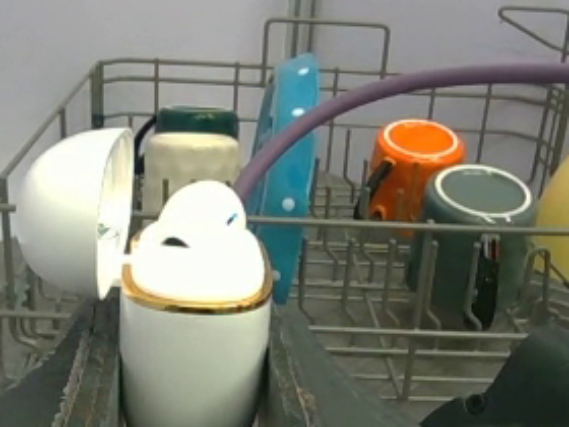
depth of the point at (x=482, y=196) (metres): 0.60
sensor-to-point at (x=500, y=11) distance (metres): 0.85
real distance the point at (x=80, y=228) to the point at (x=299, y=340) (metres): 0.04
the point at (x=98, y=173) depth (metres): 0.13
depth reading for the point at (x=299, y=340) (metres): 0.12
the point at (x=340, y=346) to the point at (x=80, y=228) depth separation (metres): 0.48
